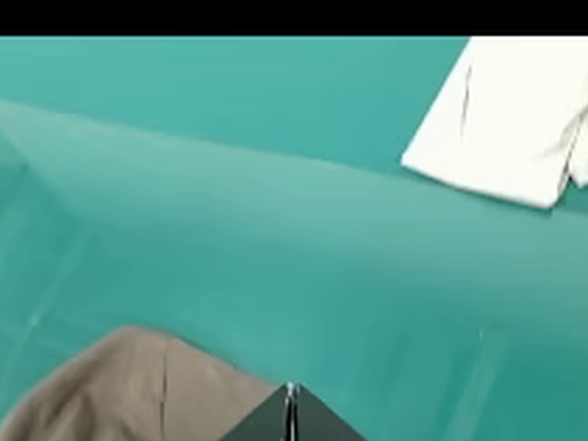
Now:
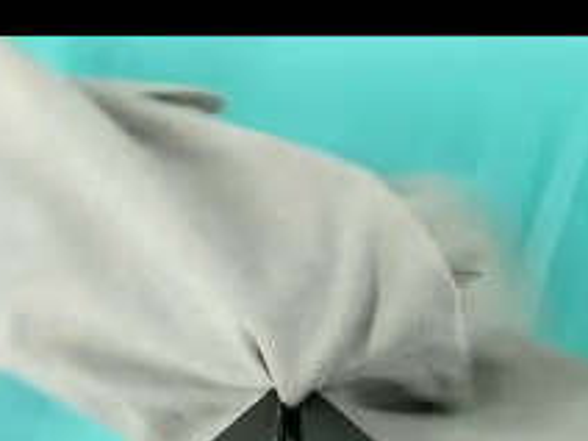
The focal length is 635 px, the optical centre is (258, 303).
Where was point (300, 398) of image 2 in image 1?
on the gripper
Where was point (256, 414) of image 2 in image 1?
on the gripper
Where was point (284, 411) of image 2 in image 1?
on the gripper
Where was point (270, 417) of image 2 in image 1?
on the gripper
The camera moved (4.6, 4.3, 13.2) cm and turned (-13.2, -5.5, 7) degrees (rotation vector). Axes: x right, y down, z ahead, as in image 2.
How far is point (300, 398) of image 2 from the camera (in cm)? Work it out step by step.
In image 1: it moves with the camera, so can't triangulate
Depth ≈ 15.5 cm
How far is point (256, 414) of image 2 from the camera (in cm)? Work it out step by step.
In image 1: it moves with the camera, so can't triangulate
Depth ≈ 14.3 cm
